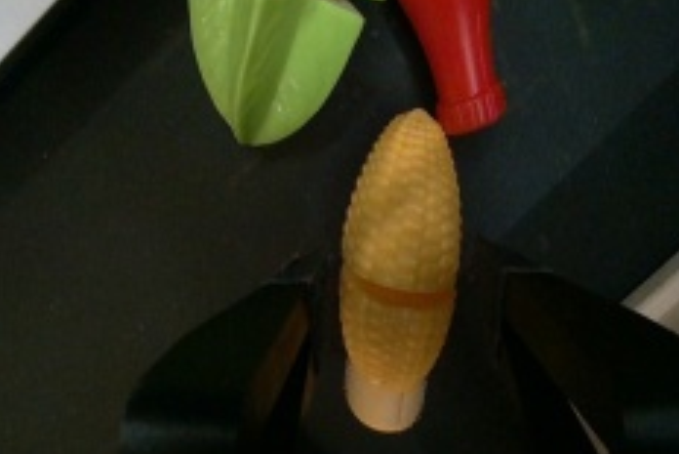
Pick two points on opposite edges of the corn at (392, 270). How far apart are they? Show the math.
Actual size ≈ 3.6 cm
Opposite edges: (340, 270), (458, 270)
Size in pixels = 458 - 340 = 118 px
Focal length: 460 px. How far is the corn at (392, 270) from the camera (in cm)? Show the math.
Depth = focal length * actual size / size in pixels = 460 * 3.6 / 118 = 14.0 cm
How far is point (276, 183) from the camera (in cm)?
16.6
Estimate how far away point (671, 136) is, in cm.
16.4
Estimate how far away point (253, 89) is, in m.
0.128
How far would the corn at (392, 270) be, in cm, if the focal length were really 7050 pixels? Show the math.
Depth = focal length * actual size / size in pixels = 7050 * 3.6 / 118 = 215.1 cm
